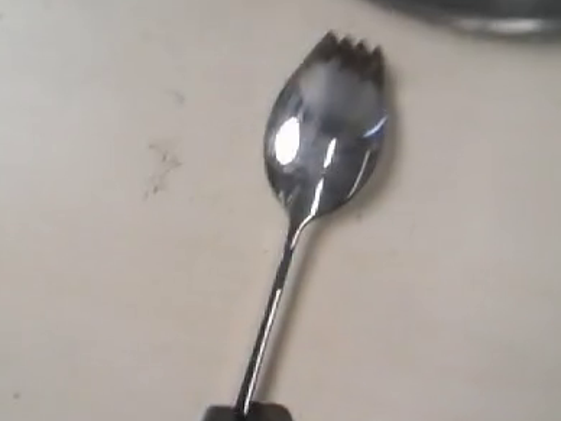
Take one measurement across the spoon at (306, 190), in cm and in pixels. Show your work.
True span ≈ 13.5 cm
Edges: (237, 398), (356, 41)
Span in the image = √((356 - 237)² + (398 - 41)²) = 376 px
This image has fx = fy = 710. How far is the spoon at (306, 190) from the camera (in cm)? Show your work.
Depth = focal length · true span / span in the image = 710 · 13.5 / 376 = 25.5 cm
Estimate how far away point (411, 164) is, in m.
0.25
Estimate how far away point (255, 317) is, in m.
0.26
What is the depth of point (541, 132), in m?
0.24
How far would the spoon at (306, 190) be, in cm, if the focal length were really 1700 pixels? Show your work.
Depth = focal length · true span / span in the image = 1700 · 13.5 / 376 = 61.0 cm
